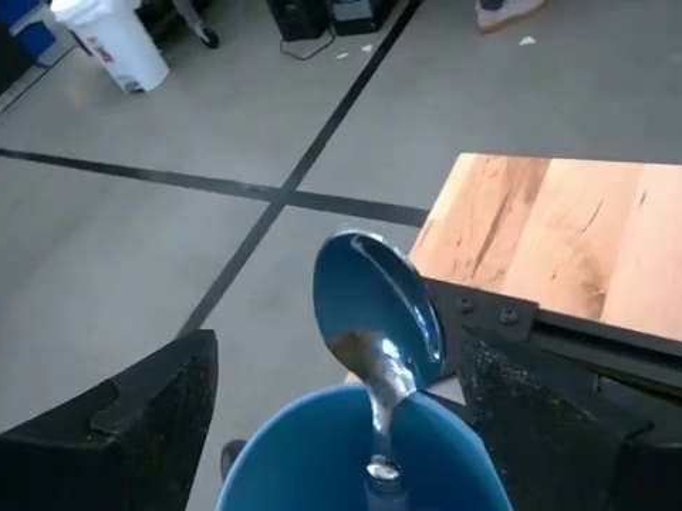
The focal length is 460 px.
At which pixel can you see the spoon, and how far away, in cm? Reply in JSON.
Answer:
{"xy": [377, 307], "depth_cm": 12.1}

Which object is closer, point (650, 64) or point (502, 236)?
point (502, 236)

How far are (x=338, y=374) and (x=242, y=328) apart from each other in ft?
1.209

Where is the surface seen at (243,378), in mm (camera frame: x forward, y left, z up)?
(1291, 279, -350)

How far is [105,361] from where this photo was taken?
1.521 m

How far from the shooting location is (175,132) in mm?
2339

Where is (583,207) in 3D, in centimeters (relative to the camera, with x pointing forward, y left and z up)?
(26.5, -13.2, 2.6)

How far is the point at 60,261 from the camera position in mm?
2002

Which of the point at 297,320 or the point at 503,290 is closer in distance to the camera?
the point at 503,290

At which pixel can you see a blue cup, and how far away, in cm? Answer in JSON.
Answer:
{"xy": [317, 454], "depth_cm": 14.3}

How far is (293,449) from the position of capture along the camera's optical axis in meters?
0.140

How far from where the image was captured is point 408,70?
1938mm

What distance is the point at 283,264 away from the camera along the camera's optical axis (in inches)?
59.32

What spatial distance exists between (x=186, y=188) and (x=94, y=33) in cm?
131.8

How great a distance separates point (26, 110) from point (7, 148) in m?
0.553

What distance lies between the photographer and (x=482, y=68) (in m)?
1.769

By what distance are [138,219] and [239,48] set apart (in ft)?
4.284

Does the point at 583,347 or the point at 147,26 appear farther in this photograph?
the point at 147,26

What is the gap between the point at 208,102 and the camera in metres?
2.416
